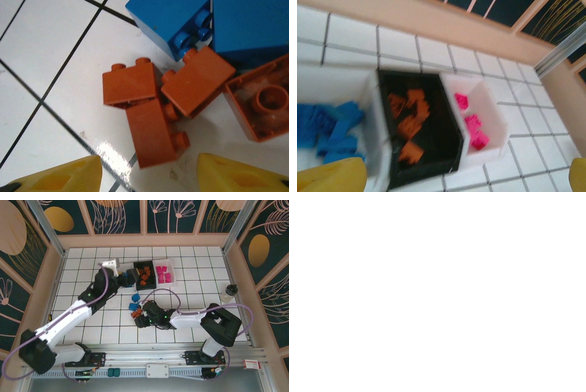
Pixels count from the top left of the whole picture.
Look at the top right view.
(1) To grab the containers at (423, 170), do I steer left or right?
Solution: left
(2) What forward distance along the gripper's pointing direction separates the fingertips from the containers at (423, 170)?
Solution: 16 centimeters
